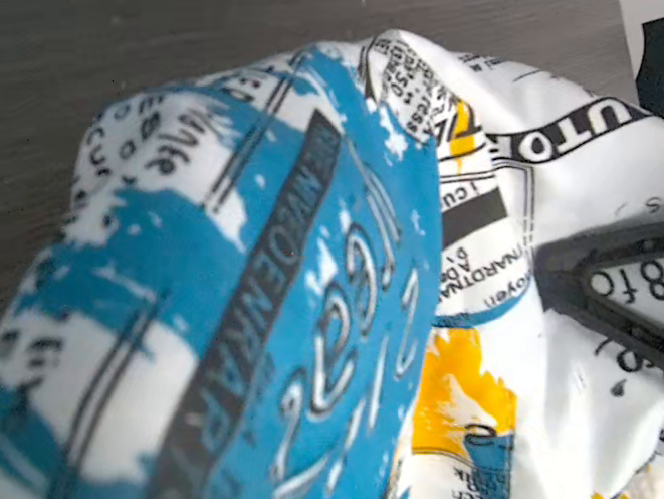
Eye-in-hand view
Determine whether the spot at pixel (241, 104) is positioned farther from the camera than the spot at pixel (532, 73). no
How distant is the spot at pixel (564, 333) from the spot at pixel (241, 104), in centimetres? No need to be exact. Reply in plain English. ~14 cm
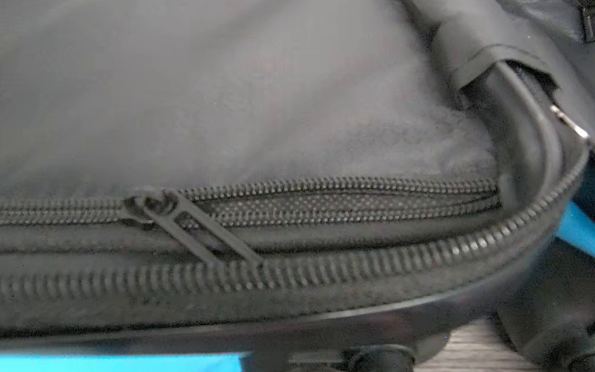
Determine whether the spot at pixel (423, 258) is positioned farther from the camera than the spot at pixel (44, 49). no
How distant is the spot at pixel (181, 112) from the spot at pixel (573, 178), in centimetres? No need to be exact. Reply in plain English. ~10 cm
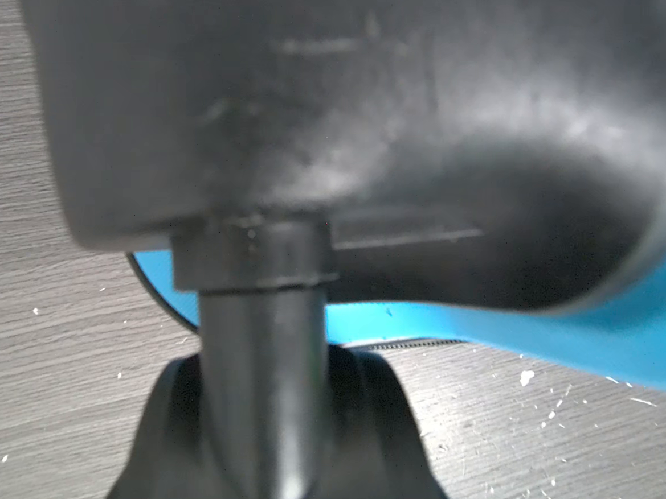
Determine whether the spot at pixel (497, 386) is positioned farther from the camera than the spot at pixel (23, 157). yes
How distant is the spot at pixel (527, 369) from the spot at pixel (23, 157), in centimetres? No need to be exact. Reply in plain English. ~34 cm
